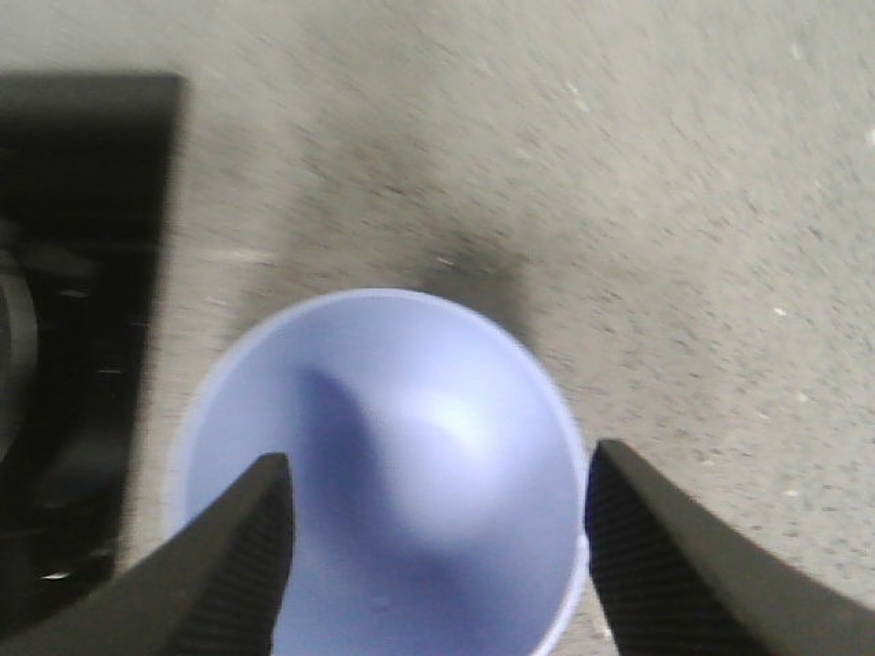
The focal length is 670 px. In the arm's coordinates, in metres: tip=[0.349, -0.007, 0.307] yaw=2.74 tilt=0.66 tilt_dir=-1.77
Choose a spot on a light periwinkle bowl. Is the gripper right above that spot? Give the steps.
Light periwinkle bowl: at (427, 433)
Going straight down, the gripper lands at: (506, 501)
Error right in the picture ≈ -0.034 m
Error up in the picture ≈ 0.030 m
Picture right, in the arm's axes = (cos(yaw), sin(yaw)) = (cos(2.74), sin(2.74)) = (-0.920, 0.391)
Picture up, in the arm's axes = (-sin(yaw), cos(yaw)) = (-0.391, -0.920)
Move = error right × picture right + error up × picture up = -0.034 × (-0.920, 0.391) + 0.030 × (-0.391, -0.920) = (0.020, -0.041) m
Target = tip + move = (0.349, -0.007) + (0.020, -0.041) = (0.369, -0.048) m
Length of the move = √(0.020² + (-0.041)²) = 0.046 m
Lined up (within 0.02 m)? 0.046 ≥ 0.02, so no
